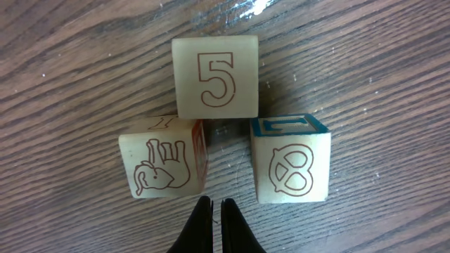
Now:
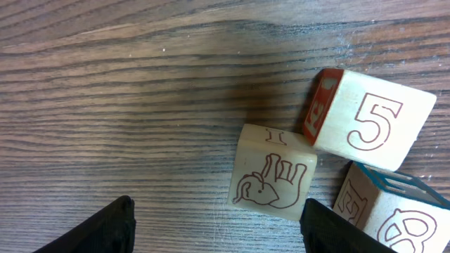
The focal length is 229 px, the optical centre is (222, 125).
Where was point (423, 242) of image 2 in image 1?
[308, 170]
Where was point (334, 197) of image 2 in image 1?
[250, 156]
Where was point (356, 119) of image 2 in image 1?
[201, 80]
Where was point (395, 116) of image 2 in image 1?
[231, 66]
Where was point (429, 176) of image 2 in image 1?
[321, 109]
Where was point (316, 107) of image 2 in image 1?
hidden
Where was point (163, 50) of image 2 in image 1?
[43, 75]
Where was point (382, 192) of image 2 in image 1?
[256, 139]
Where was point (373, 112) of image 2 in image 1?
[211, 69]
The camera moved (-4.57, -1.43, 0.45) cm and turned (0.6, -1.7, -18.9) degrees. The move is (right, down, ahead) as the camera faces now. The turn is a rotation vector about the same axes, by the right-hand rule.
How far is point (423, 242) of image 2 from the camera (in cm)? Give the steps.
Same point in image 1: (308, 170)
Lens distortion: small
Corrected for the turn = (308, 170) rotated by (-0.6, 1.7, 18.9) degrees = (296, 200)
Disparity in x = 296 − 423 = -127 px
Pixels from centre = 296 − 222 = 74 px
Depth = (focal length × move right − pixels from centre × move ahead) / disparity = (229 × (-4.57) − 74 × 0.45) / (-127) = (-1046.53 − 33.3) / (-127) = -1079.83 / (-127) = 8.5 cm
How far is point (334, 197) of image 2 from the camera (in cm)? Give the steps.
Same point in image 1: (250, 156)
Lens distortion: small
Corrected for the turn = (250, 156) rotated by (-0.6, 1.7, 18.9) degrees = (245, 167)
Disparity in x = 245 − 334 = -89 px
Pixels from centre = 245 − 222 = 23 px
Depth = (focal length × move right − pixels from centre × move ahead) / disparity = (229 × (-4.57) − 23 × 0.45) / (-89) = (-1046.53 − 10.35) / (-89) = -1056.88 / (-89) = 11.9 cm
